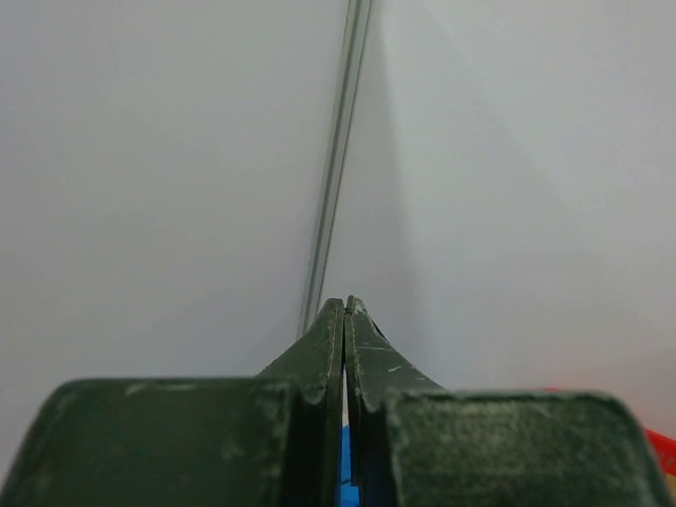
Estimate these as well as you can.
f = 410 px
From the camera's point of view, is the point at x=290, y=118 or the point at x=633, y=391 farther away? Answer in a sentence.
Of the point at x=633, y=391 and the point at x=290, y=118, the one with the larger depth is the point at x=633, y=391.
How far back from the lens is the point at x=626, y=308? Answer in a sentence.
Seen from the camera, the point at x=626, y=308 lies at a depth of 68.1 centimetres.
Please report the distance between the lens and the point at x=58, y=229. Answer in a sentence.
The camera sees the point at x=58, y=229 at a depth of 31.2 centimetres.
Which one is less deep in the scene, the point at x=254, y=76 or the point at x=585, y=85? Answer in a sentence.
When the point at x=254, y=76 and the point at x=585, y=85 are compared by distance to the camera, the closer is the point at x=254, y=76.
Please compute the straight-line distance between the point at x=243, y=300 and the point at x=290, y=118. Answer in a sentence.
The segment joining the point at x=243, y=300 and the point at x=290, y=118 has a length of 27.2 centimetres.
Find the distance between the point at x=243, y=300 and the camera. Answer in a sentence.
Seen from the camera, the point at x=243, y=300 lies at a depth of 61.2 centimetres.
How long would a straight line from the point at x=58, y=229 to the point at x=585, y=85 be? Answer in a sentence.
The straight-line distance between the point at x=58, y=229 and the point at x=585, y=85 is 67.4 centimetres.
